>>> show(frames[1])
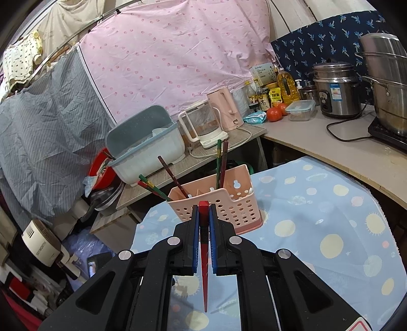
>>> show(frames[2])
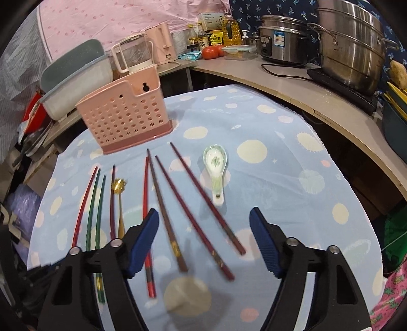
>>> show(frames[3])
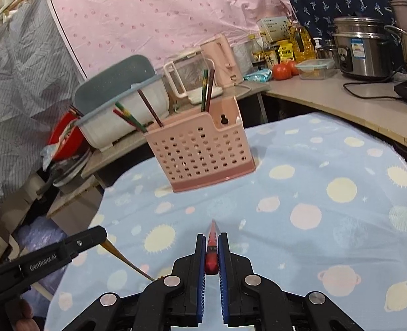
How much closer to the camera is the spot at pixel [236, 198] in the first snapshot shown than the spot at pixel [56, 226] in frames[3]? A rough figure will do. 0.48 meters
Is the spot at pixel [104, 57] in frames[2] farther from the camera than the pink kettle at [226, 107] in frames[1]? no
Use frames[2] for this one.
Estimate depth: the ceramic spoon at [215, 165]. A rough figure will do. 0.25 meters
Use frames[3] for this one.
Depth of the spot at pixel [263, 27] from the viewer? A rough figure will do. 1.01 meters
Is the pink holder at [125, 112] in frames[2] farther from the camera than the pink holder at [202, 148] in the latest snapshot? no
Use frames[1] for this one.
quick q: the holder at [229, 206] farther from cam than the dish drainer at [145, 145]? no
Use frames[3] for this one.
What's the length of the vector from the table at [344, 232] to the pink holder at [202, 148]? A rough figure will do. 0.28 meters
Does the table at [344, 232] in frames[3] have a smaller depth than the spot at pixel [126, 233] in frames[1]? yes
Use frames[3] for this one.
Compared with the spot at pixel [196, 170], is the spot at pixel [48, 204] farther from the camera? yes
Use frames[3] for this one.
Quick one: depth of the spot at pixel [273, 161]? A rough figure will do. 0.40 meters
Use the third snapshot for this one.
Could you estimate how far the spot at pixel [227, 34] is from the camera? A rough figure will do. 0.98 meters
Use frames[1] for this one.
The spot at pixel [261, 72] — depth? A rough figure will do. 0.95 meters
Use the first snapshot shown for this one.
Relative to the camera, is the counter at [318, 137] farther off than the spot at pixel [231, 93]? no
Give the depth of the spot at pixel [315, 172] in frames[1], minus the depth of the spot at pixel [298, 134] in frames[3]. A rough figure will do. -0.07 meters
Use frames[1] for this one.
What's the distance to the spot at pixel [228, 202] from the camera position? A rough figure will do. 0.31 meters
